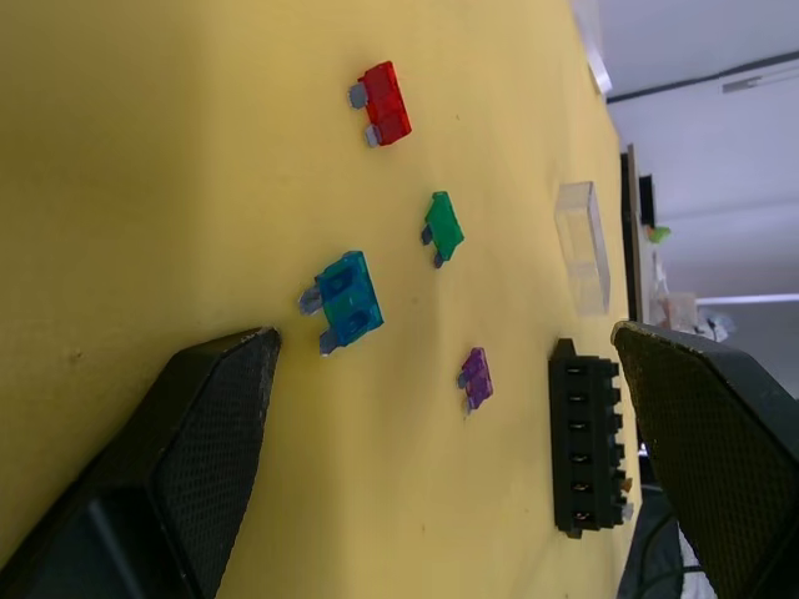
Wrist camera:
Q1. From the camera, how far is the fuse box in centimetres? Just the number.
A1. 25.6

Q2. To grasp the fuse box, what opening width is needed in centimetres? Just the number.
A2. 3.4

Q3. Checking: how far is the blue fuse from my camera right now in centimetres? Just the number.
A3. 10.7

